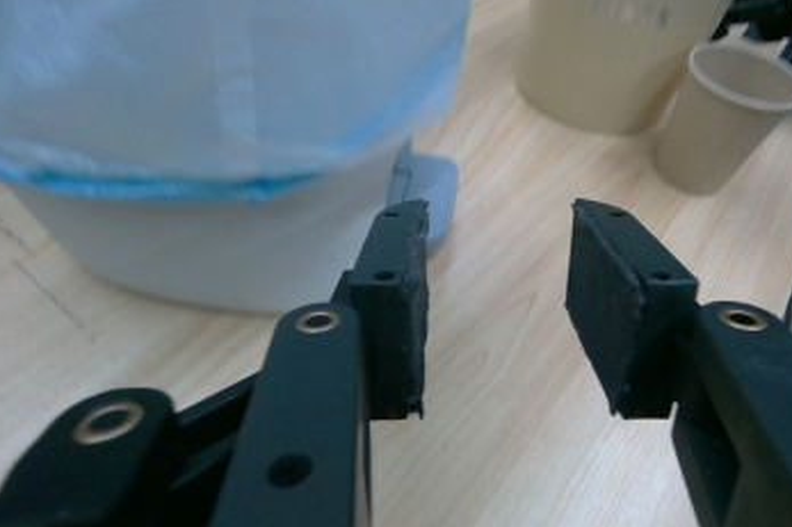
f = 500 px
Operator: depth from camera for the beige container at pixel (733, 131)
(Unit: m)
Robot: Roughly 0.308 meters.
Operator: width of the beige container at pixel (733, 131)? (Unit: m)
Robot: It's about 0.062 meters across.
